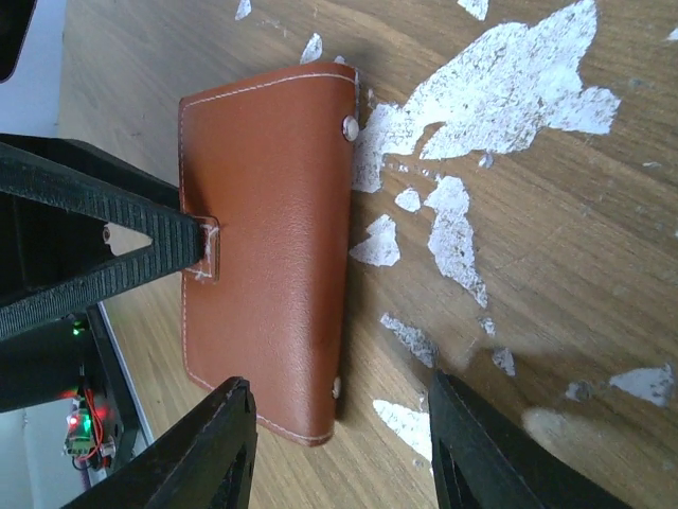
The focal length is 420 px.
the card holder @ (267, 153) offset left or right of the fingertips ... Left 2 cm
the card holder range from camera ... 12 cm
